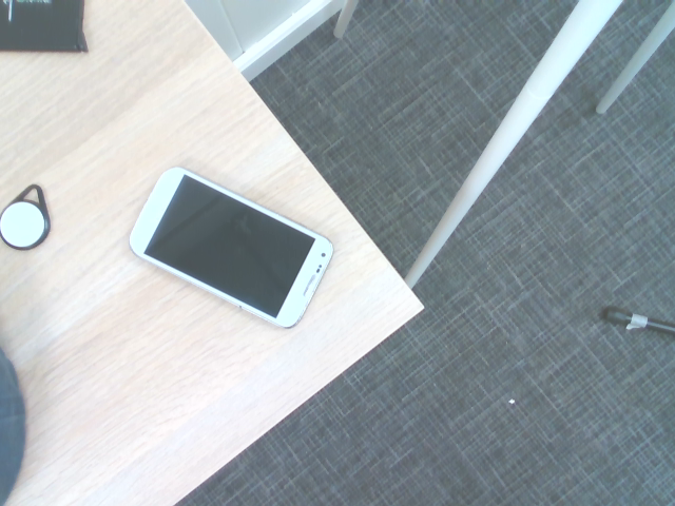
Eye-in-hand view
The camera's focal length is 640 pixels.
What is the true length of the white phone near <233, 246>, not its size in pixels?
A: 5 cm
B: 8 cm
C: 12 cm
C: 12 cm
So how far away from us is the round white tag near <21, 220> in this picture?
A: 11 cm
B: 41 cm
C: 21 cm
B: 41 cm
Width across the white phone near <233, 246>, please.
A: 2 cm
B: 3 cm
C: 6 cm
D: 1 cm
C: 6 cm
